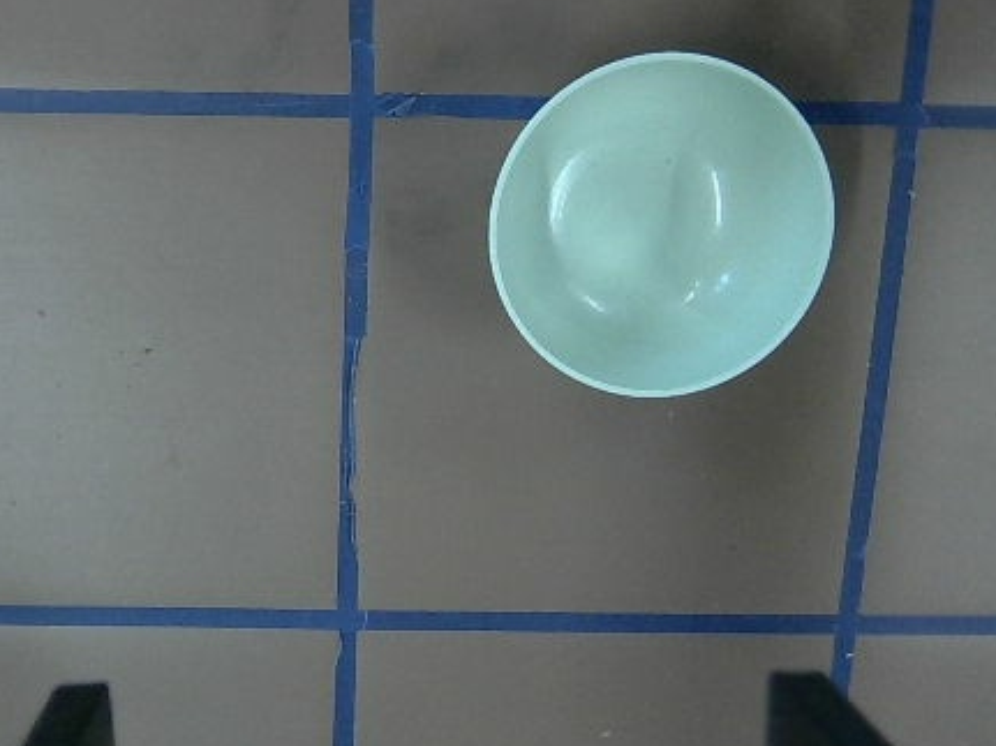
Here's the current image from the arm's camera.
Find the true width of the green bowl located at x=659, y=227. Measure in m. About 0.133 meters, judging by the image.
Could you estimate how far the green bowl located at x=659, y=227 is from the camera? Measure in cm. Close to 47.0 centimeters.
